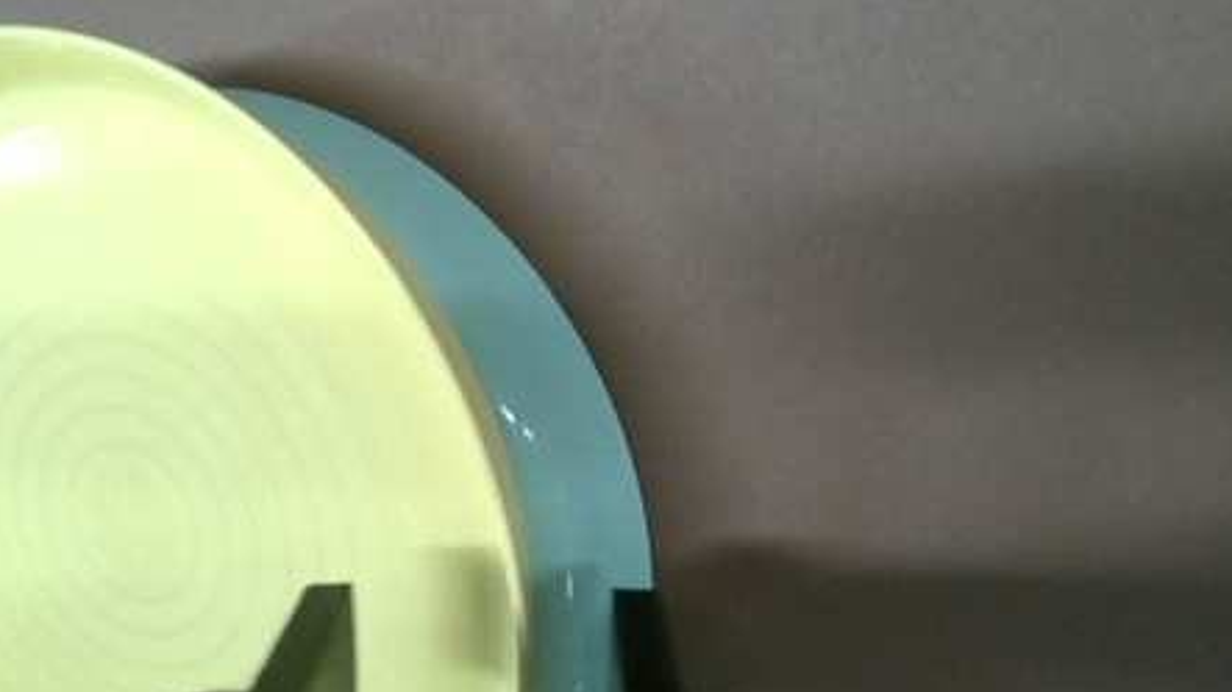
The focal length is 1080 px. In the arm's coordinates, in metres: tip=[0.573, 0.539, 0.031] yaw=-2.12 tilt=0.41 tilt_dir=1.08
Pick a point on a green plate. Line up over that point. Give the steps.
Green plate: at (574, 429)
Where the gripper would land: (523, 616)
Gap right in the picture ≈ 0.004 m
Gap up in the picture ≈ 0.028 m
Picture right, in the arm's axes = (cos(yaw), sin(yaw)) = (cos(-2.12), sin(-2.12)) = (-0.522, -0.853)
Picture up, in the arm's axes = (-sin(yaw), cos(yaw)) = (0.853, -0.522)
Move = gap right · picture right + gap up · picture up = 0.004 · (-0.522, -0.853) + 0.028 · (0.853, -0.522) = (0.022, -0.018) m
Target = tip + move = (0.573, 0.539) + (0.022, -0.018) = (0.595, 0.521) m
Distance to move = √(0.022² + (-0.018)²) = 0.028 m
Already lined up (within 0.02 m)? 0.028 ≥ 0.02, so no
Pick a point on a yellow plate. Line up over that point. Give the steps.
Yellow plate: at (79, 429)
Where the gripper would land: (523, 616)
Gap right in the picture ≈ -0.104 m
Gap up in the picture ≈ 0.019 m
Picture right, in the arm's axes = (cos(yaw), sin(yaw)) = (cos(-2.12), sin(-2.12)) = (-0.522, -0.853)
Picture up, in the arm's axes = (-sin(yaw), cos(yaw)) = (0.853, -0.522)
Move = gap right · picture right + gap up · picture up = -0.104 · (-0.522, -0.853) + 0.019 · (0.853, -0.522) = (0.070, 0.079) m
Target = tip + move = (0.573, 0.539) + (0.070, 0.079) = (0.643, 0.618) m
Distance to move = √(0.070² + 0.079²) = 0.106 m
Already lined up (within 0.02 m)? 0.106 ≥ 0.02, so no
